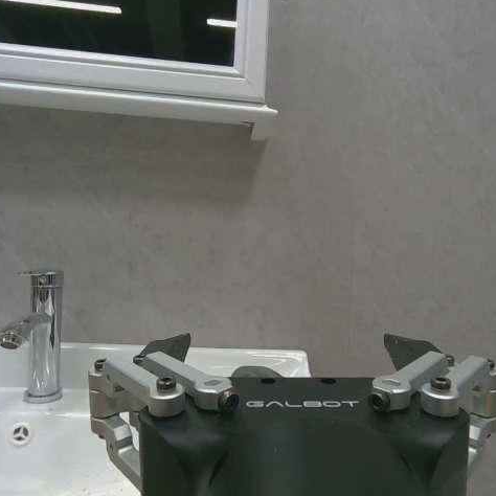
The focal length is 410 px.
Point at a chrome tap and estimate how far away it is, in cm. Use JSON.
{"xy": [39, 328], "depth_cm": 57.4}
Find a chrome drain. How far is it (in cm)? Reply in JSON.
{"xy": [20, 435], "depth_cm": 53.4}
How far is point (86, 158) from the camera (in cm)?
67.6
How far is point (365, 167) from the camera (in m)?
0.732
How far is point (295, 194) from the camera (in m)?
0.716
